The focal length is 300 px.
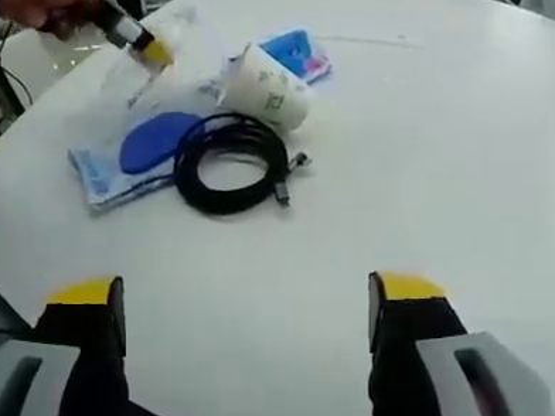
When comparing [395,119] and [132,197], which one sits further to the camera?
[395,119]

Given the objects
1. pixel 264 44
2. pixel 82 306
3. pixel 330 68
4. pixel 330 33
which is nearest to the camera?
pixel 82 306

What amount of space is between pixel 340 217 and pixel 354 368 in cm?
12.3

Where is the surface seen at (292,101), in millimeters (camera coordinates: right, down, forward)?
(16, -102, 276)

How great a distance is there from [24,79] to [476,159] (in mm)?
2248

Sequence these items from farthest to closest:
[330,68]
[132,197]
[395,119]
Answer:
[330,68], [395,119], [132,197]

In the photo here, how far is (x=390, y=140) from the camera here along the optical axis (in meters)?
0.296

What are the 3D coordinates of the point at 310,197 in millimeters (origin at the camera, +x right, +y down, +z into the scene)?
(29, -9, 263)

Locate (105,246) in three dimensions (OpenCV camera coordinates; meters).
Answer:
(-0.155, 0.042, 0.243)

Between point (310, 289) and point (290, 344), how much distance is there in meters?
0.043

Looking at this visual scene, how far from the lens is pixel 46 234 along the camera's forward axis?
25.1 cm

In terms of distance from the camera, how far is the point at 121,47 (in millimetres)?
277

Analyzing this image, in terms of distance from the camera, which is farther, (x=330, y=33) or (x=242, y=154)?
(x=330, y=33)

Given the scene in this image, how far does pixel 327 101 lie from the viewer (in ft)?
1.140

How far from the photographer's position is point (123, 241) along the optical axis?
0.808 ft

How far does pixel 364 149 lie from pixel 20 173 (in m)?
0.459

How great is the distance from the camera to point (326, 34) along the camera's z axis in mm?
476

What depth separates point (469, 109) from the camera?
0.317 metres

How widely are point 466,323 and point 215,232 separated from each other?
214 millimetres

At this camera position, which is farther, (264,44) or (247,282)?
(264,44)

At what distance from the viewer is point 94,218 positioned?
26.3cm

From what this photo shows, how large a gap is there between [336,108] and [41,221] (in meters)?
0.370

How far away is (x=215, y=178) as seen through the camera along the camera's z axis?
28.4 cm
